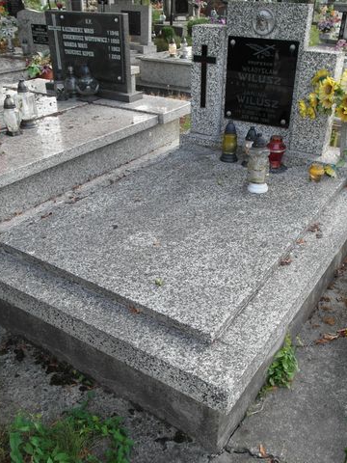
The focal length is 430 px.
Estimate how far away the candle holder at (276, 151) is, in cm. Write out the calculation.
Edge pixels: (275, 135), (278, 171)
Actual size: about 23.3 cm
Apparent size = sqrt((278 - 275)^2 + (171 - 135)^2) = 36 px
Depth = focal length * actual size / apparent size = 430 * 23.3 / 36 = 278.3 cm
